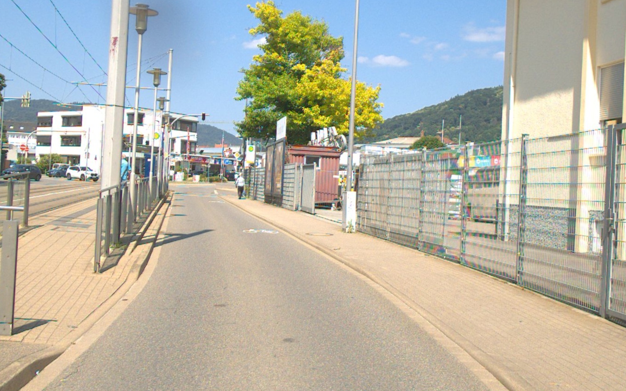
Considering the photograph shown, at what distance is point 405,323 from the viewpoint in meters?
8.12

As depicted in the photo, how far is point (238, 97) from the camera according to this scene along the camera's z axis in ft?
183

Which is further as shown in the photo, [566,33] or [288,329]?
[566,33]

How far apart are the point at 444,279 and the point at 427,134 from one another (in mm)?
54759

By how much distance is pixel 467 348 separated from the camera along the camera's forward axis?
705 centimetres

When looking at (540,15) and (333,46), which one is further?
(333,46)

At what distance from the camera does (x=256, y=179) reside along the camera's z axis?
1968 inches

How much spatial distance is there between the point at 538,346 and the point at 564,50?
12215mm

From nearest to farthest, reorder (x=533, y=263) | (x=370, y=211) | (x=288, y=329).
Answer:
(x=288, y=329)
(x=533, y=263)
(x=370, y=211)

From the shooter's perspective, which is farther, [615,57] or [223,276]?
[615,57]

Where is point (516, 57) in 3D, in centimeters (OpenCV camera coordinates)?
(546, -353, 2015)

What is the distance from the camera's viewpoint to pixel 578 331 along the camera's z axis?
25.3 ft

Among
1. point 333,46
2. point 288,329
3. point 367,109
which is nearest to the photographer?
point 288,329

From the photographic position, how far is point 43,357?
5788mm

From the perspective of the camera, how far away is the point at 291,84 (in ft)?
172

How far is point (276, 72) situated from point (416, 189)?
4064 centimetres

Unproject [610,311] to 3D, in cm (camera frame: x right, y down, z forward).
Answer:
(330, 123, 843)

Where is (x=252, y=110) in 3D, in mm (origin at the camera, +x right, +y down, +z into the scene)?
(-4300, -5728, 52768)

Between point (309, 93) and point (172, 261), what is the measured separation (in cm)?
3859

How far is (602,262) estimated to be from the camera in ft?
28.5

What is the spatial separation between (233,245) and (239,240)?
1.22 metres

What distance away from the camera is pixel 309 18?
5673 cm

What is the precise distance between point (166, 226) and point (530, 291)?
13.9 m
